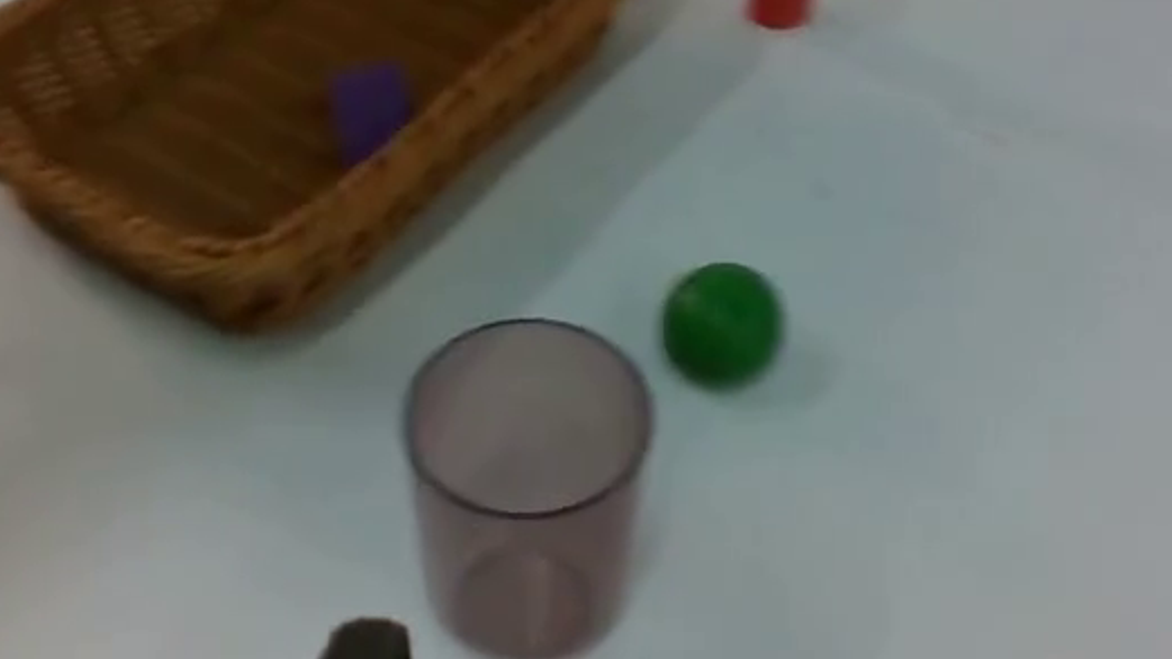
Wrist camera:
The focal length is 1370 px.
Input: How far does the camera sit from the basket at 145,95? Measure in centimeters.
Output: Approximately 61.4 cm.
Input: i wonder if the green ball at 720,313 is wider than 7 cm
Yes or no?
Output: no
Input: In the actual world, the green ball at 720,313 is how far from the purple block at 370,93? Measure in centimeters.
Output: About 18.2 cm.
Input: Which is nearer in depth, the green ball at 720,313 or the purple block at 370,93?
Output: That's the green ball.
